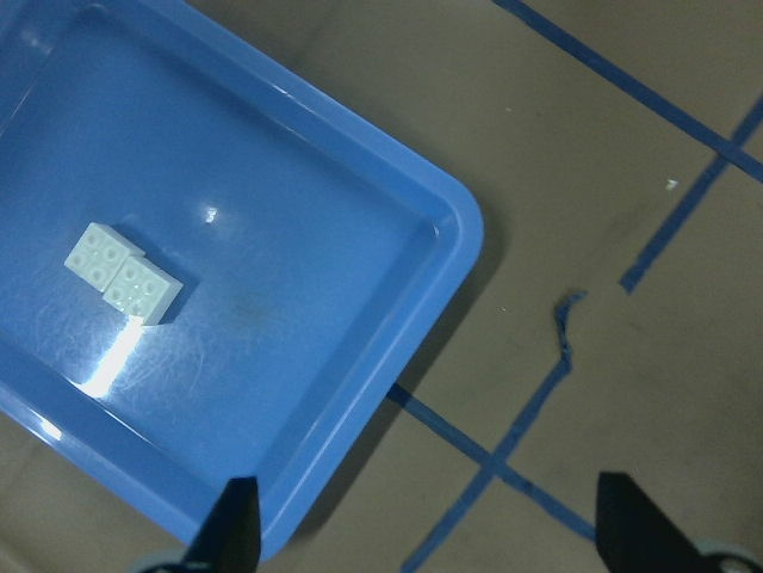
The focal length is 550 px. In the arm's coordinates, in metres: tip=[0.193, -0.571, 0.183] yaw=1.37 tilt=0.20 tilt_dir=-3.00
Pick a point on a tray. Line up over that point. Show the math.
Tray: pixel (318, 245)
Spot straight below the gripper: (425, 402)
Error right in the picture ≈ -0.065 m
Error up in the picture ≈ 0.101 m
Picture right, in the arm's axes = (cos(yaw), sin(yaw)) = (cos(1.37), sin(1.37)) = (0.199, 0.980)
Picture up, in the arm's axes = (-sin(yaw), cos(yaw)) = (-0.980, 0.199)
Move = error right * picture right + error up * picture up = -0.065 * (0.199, 0.980) + 0.101 * (-0.980, 0.199) = (-0.112, -0.044) m
Goal = tip + move = (0.193, -0.571) + (-0.112, -0.044) = (0.081, -0.615) m
Length of the move = sqrt((-0.112)^2 + (-0.044)^2) = 0.120 m
Lined up to begin with (within 0.02 m)? 0.120 >= 0.02, so no
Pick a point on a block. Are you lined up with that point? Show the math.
Block: pixel (101, 250)
Spot straight below the gripper: (425, 402)
Error right in the picture ≈ -0.199 m
Error up in the picture ≈ 0.098 m
Picture right, in the arm's axes = (cos(yaw), sin(yaw)) = (cos(1.37), sin(1.37)) = (0.199, 0.980)
Picture up, in the arm's axes = (-sin(yaw), cos(yaw)) = (-0.980, 0.199)
Move = error right * picture right + error up * picture up = -0.199 * (0.199, 0.980) + 0.098 * (-0.980, 0.199) = (-0.136, -0.176) m
Goal = tip + move = (0.193, -0.571) + (-0.136, -0.176) = (0.057, -0.747) m
Length of the move = sqrt((-0.136)^2 + (-0.176)^2) = 0.222 m
Lined up (within 0.02 m)? 0.222 >= 0.02, so no
